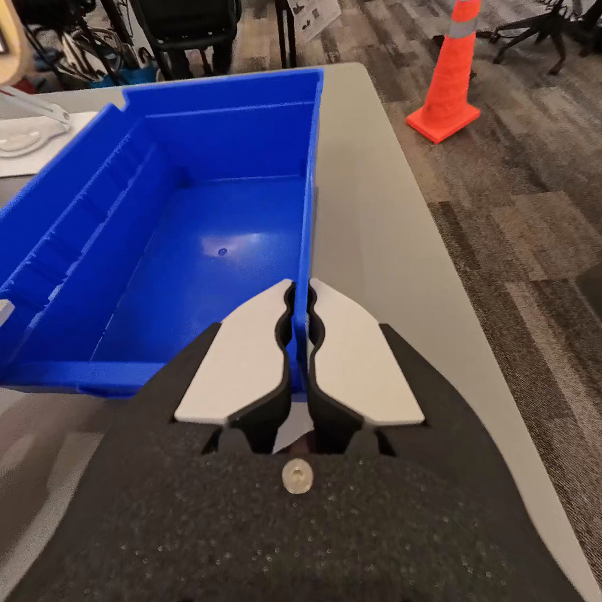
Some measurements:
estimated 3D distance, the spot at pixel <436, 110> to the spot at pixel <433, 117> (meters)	0.04
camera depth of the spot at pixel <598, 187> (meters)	1.25
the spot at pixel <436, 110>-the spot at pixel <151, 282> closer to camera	spot at pixel <151, 282>
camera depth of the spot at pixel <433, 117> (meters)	1.47
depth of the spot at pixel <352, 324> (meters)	0.10
